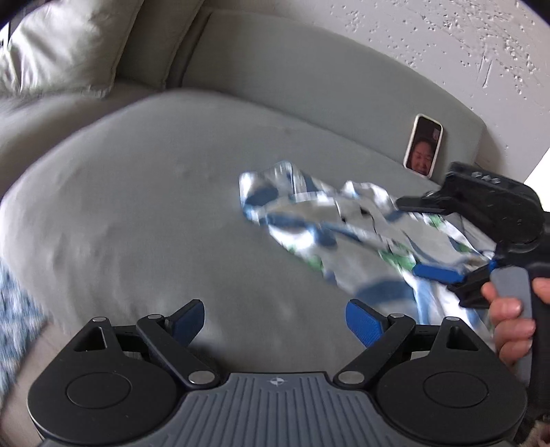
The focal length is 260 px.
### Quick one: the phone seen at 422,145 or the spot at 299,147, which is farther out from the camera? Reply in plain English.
The phone seen at 422,145, by depth.

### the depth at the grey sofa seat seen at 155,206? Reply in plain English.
That's 26.5 cm.

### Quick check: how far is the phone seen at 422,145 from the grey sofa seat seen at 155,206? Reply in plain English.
Somewhere around 63.7 cm.

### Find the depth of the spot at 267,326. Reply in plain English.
About 21.1 cm from the camera.

